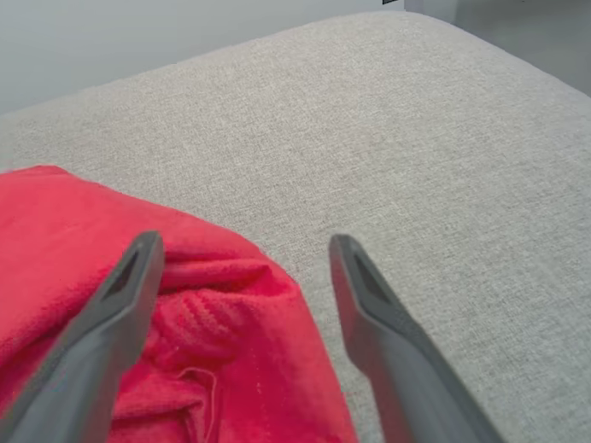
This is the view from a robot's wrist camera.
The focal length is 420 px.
- How much further from the lens than pixel (x=63, y=276) is pixel (x=55, y=159) (cm)? Use a full sentence.
- How much farther pixel (x=55, y=159) is than pixel (x=63, y=276) from the camera: 16.2 cm.
- the depth at pixel (x=588, y=83) (cm)? Use a full sentence.
- The estimated depth of pixel (x=588, y=83) from the camera is 105.2 cm.
- Between pixel (x=63, y=276) and pixel (x=434, y=188), how far is it (cm)? Use a full sentence.
- The straight-line distance between pixel (x=434, y=188) and pixel (x=63, y=276) is 19.3 cm.
